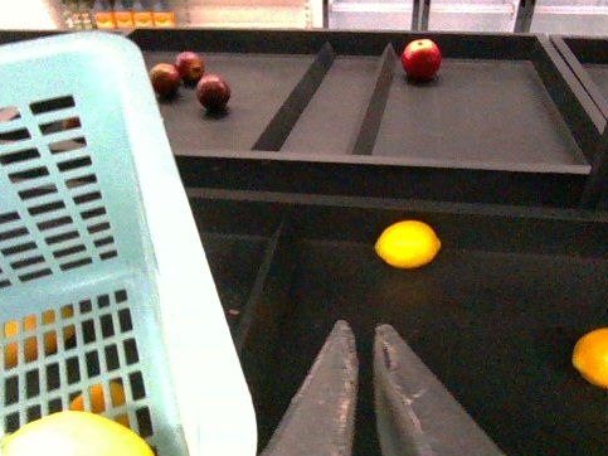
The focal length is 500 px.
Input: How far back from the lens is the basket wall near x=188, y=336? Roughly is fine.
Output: 173 millimetres.
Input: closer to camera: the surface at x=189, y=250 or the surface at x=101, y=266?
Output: The surface at x=189, y=250.
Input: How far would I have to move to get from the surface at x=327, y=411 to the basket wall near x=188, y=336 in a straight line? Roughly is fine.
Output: 112 millimetres.
